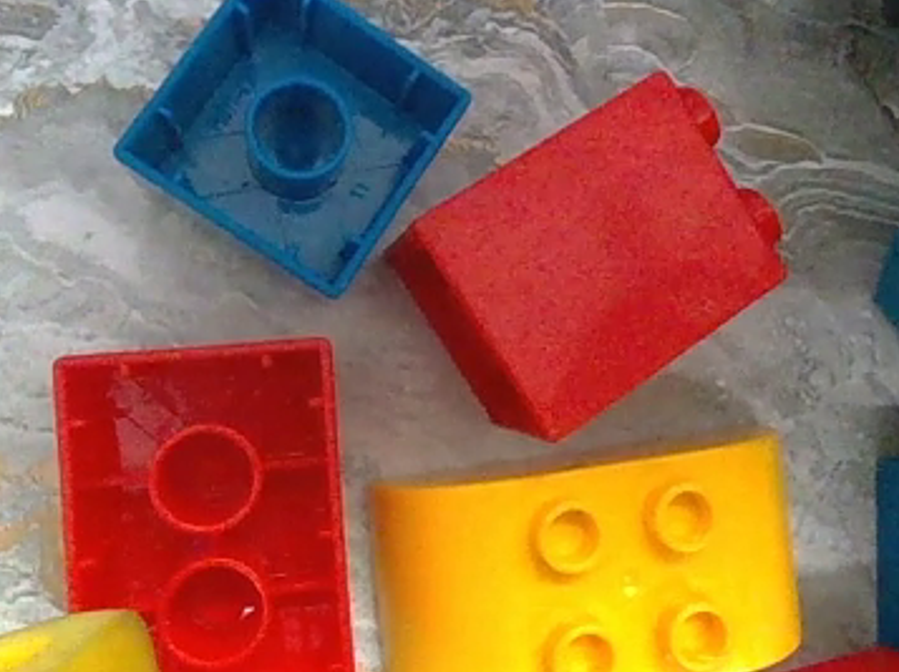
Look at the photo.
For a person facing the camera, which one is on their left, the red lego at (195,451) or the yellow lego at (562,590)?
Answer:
The yellow lego.
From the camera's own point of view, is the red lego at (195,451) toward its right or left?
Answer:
Left.
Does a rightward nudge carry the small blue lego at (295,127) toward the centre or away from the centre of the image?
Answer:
Toward the centre.
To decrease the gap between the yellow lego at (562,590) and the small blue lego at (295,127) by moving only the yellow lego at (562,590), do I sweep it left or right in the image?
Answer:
Left.
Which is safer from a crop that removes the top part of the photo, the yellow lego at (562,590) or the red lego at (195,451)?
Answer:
The yellow lego.
